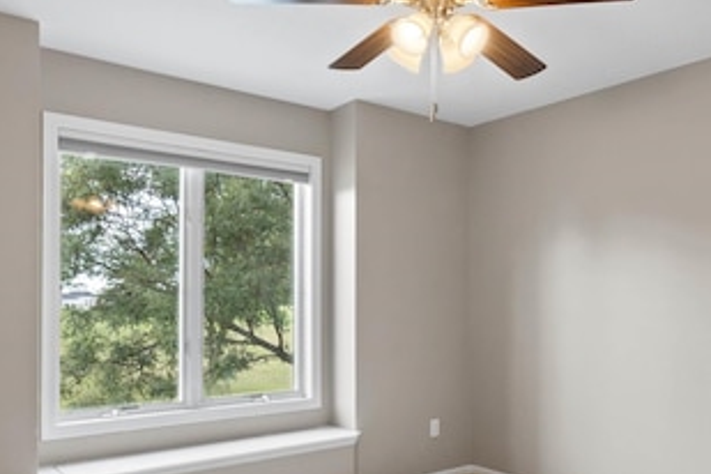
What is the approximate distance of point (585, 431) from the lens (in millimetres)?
3856

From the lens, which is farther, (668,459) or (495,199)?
(495,199)

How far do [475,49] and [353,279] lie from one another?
2178 mm

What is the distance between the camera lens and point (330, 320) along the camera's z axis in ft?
14.9

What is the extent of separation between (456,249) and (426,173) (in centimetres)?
58

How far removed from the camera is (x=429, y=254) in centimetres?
468

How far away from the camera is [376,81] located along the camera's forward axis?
4.06 meters

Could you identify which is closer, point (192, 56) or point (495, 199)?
point (192, 56)

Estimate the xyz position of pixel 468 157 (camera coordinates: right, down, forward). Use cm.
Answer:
(85, -57, 492)

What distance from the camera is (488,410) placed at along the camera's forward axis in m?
4.56

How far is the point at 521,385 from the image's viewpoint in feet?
14.2

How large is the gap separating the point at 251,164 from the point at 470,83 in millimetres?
1427

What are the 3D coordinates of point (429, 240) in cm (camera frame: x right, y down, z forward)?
(54, 3, 469)

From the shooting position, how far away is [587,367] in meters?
3.88

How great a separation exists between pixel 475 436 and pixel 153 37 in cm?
317

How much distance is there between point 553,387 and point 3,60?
335 cm

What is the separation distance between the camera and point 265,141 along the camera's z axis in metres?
4.43

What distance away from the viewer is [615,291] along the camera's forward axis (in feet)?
12.3

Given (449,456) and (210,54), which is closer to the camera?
(210,54)

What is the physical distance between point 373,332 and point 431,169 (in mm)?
1221

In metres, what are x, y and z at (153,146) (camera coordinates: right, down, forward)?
(-1.07, -0.48, 4.06)
